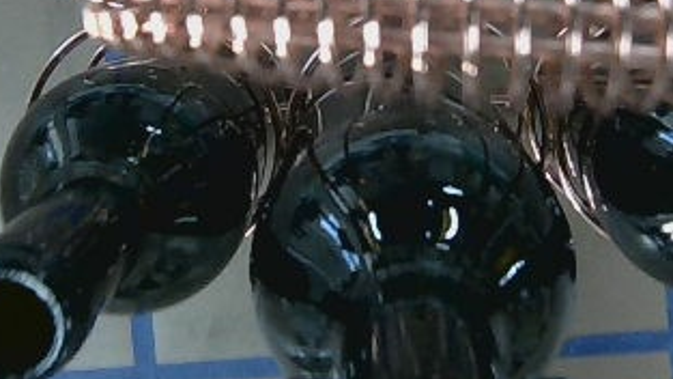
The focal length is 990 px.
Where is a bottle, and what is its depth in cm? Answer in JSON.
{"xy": [134, 177], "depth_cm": 24.2}
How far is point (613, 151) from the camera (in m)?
0.286
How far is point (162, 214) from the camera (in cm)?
24.9
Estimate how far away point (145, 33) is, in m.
0.231
